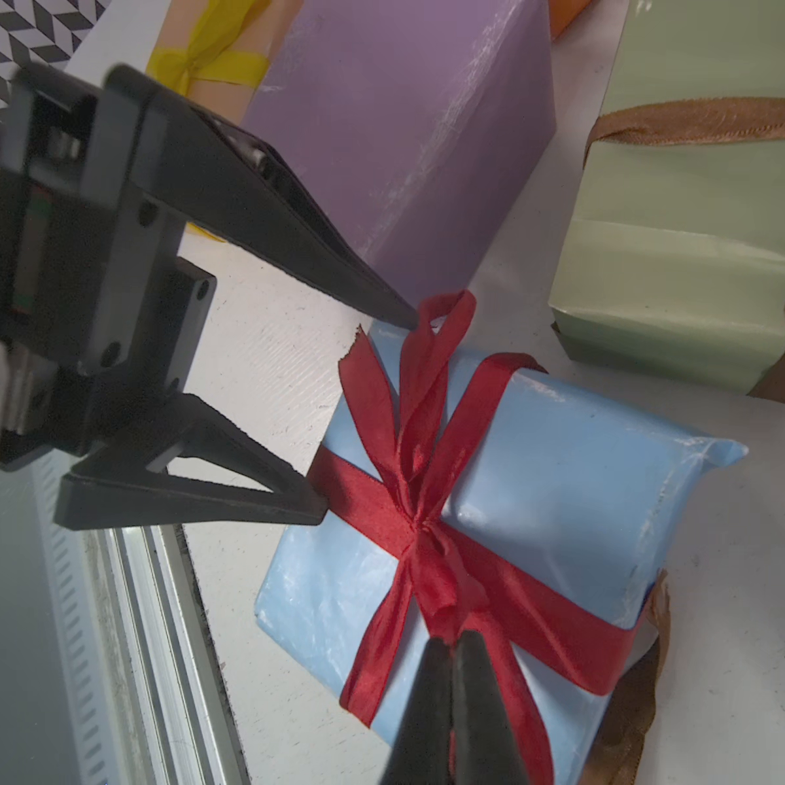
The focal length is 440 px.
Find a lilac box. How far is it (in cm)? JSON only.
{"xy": [404, 102], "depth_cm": 19.8}
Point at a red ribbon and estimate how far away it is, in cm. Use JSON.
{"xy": [470, 590], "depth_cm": 13.6}
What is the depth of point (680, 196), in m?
0.16
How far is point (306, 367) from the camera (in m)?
0.29
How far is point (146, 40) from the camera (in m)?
0.47
